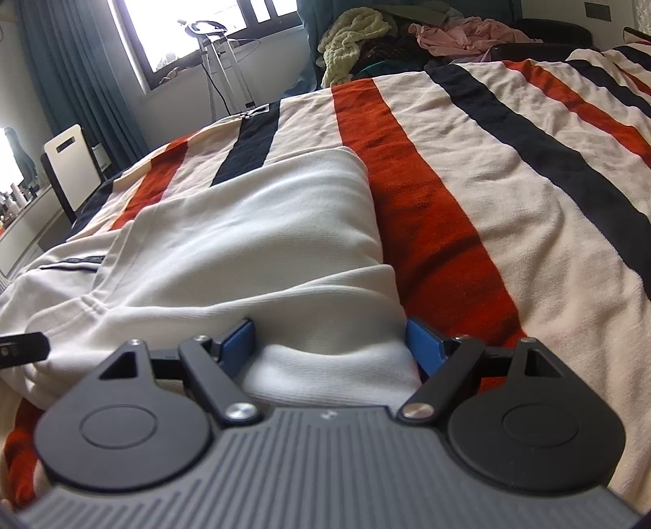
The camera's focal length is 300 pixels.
Depth estimate for the point at (x=447, y=381), please.
A) 1.3 inches B) 2.7 inches
Answer:
B)
Kindly provide the distance between the point at (x=447, y=381) and the point at (x=457, y=228).
A) 14.6 inches B) 6.7 inches C) 1.4 inches D) 3.0 inches
Answer:
B)
How far does the point at (x=457, y=228) lie from the point of view of this shot?
A) 12.4 inches B) 26.5 inches C) 8.5 inches D) 18.2 inches
Answer:
C)
Is the point at (x=103, y=60) more remote from the camera than the point at (x=531, y=286)?
A) No B) Yes
Answer:
B)
What's farther from the viewpoint: the point at (x=550, y=96) or the point at (x=426, y=441)?
A) the point at (x=426, y=441) B) the point at (x=550, y=96)
Answer:
B)
Would you say the point at (x=401, y=269) sits under 3.7 inches away from the camera?
A) No B) Yes
Answer:
A)
How far apart are the point at (x=531, y=286) and the point at (x=550, y=96) in real space, point to point?
A) 18.6 inches B) 11.1 inches
Answer:
A)
